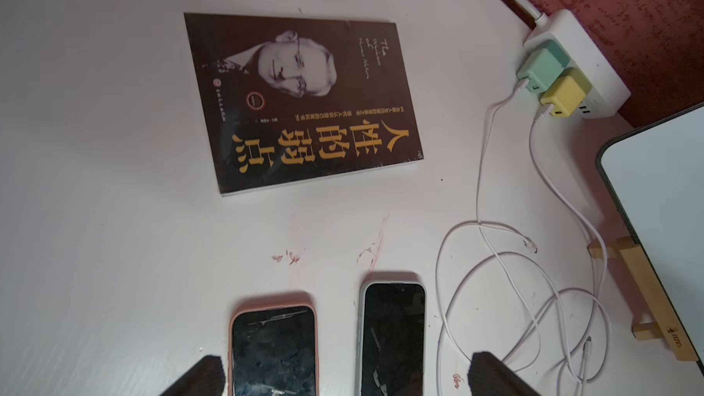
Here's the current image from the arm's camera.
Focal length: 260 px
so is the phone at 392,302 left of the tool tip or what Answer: No.
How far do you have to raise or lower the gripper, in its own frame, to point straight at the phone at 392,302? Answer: Down by 10.9 cm.
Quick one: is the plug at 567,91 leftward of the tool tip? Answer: No.
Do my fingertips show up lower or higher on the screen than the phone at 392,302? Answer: Lower.
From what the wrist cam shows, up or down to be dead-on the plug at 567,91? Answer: Up.
